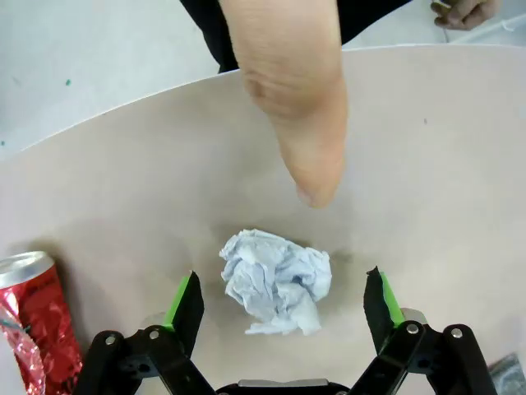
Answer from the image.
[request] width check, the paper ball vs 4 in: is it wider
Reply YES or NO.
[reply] NO
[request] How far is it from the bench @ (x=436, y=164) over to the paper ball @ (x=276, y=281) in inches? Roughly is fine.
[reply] ~5 in
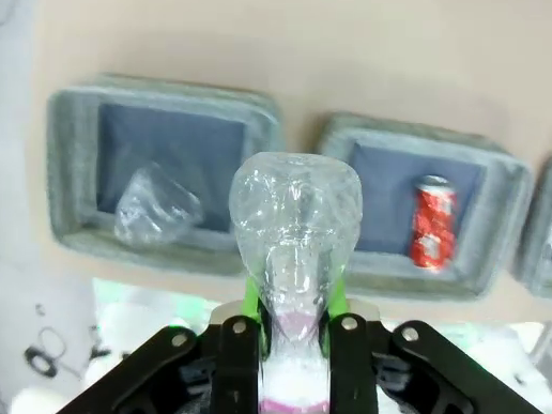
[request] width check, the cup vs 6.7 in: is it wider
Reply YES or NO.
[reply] NO
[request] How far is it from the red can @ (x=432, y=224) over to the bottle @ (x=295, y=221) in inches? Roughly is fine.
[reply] ~17 in
